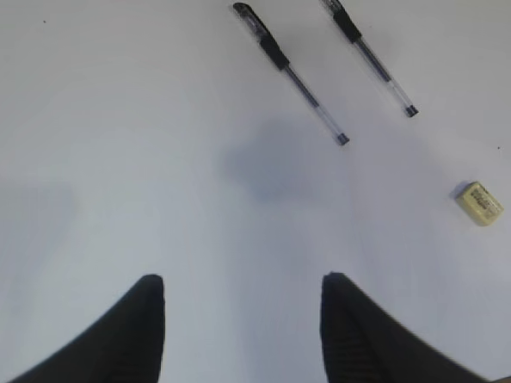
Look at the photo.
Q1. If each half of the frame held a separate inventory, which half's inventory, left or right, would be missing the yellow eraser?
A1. left

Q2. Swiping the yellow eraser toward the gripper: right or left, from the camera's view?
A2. left

